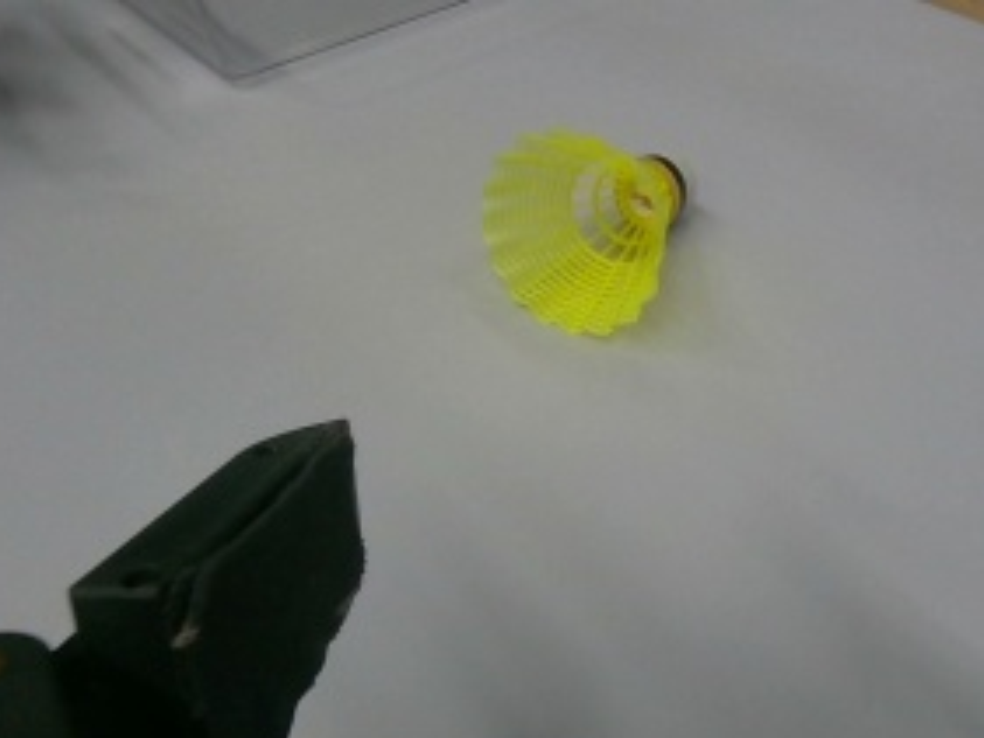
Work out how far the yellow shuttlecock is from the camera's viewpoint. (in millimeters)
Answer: It's roughly 264 mm from the lens.
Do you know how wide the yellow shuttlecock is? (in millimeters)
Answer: Probably around 61 mm.
